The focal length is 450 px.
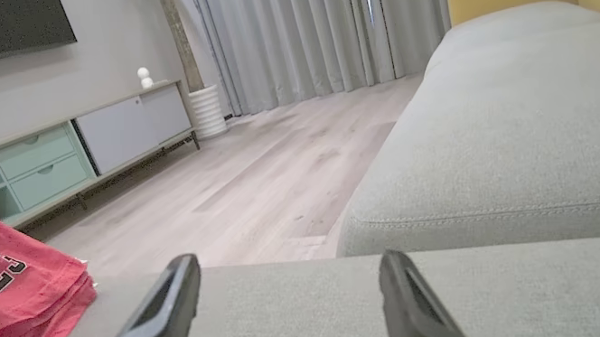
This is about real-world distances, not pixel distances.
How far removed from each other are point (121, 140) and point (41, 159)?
50.3cm

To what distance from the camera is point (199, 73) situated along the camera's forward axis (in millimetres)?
3472

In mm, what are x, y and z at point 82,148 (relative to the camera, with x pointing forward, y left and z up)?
(2301, 1126, 102)

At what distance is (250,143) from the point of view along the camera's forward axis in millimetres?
2865

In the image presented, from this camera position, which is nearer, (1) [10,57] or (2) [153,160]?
(1) [10,57]

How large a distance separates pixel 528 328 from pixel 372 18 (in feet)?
11.654

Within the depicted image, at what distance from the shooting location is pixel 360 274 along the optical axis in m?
0.340

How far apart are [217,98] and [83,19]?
101.7 cm

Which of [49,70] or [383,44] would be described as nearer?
[49,70]

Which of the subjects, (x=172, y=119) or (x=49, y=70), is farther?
(x=172, y=119)

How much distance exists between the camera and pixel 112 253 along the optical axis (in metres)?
1.659

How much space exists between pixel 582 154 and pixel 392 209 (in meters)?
0.203

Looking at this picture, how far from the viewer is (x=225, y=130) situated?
3605mm

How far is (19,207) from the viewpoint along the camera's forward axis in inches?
76.86

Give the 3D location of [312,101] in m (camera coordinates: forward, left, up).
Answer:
(3.737, -0.095, 0.532)

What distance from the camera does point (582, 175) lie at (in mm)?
452

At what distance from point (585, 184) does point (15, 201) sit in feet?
7.098

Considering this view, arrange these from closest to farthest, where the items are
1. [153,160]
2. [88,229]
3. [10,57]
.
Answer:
1. [88,229]
2. [10,57]
3. [153,160]

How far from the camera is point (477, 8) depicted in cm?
251.6

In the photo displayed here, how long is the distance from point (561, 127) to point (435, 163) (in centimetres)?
14.8

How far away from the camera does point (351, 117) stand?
2.744m

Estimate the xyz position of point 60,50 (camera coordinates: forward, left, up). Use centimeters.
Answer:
(270.0, 142.1, 69.9)

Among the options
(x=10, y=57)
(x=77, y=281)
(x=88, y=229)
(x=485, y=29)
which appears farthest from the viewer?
(x=10, y=57)
